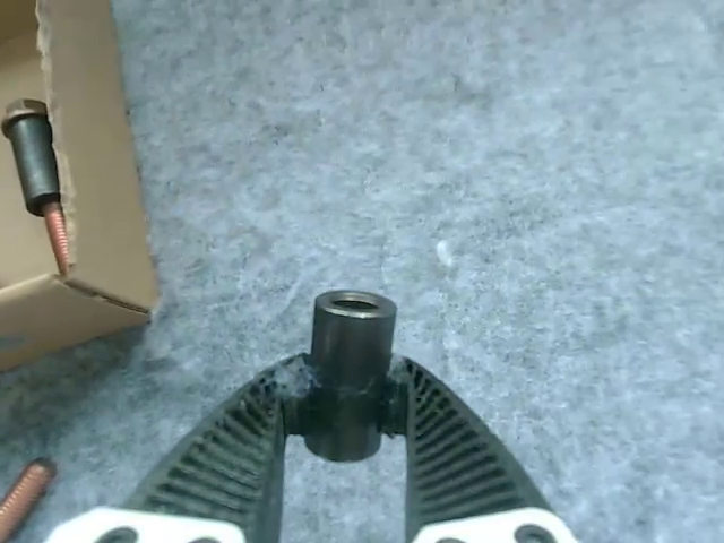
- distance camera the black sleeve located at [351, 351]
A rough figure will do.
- Approx. 11 centimetres
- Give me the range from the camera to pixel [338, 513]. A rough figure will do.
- Approx. 16 centimetres
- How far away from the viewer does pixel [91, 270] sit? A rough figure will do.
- Approx. 15 centimetres
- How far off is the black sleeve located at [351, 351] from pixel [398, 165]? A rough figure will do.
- Approx. 10 centimetres
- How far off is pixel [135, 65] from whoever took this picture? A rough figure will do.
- Approx. 21 centimetres
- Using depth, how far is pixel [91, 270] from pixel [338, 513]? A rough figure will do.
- Approx. 10 centimetres
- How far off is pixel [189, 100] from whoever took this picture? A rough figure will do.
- Approx. 21 centimetres
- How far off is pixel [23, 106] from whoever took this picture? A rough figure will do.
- Approx. 19 centimetres
